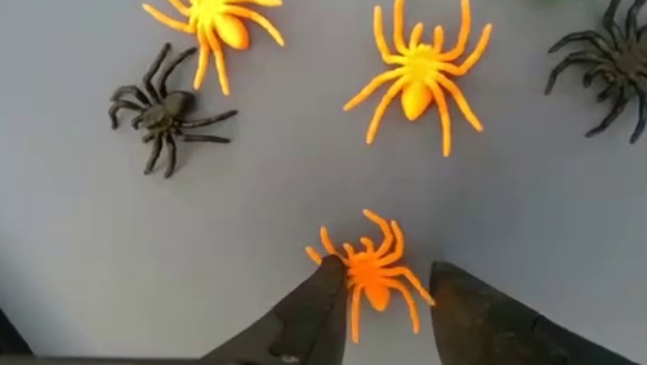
How much extra distance from the camera does the grey table seen at 79,228 have compared with the orange spider seen at 374,276?
0.024 m more distance.
Need to know how much deeper pixel 147,297 is than pixel 262,342.
0.071 m, approximately.
Judge whether pixel 553,53 lies more than 0.2 m away from the camera. (yes/no)
no
Based on this photo, what's the distance between the grey table seen at 79,228 and the orange spider seen at 374,276?
Just about 0.094 m.
Pixel 496,129 vs pixel 227,325: is the first one nearer the camera? (yes/no)
yes
What's the camera's distance to pixel 183,137?
Maybe 0.114 m.
What's the 3D distance pixel 379,191 to pixel 553,53?
It comes to 0.050 m.
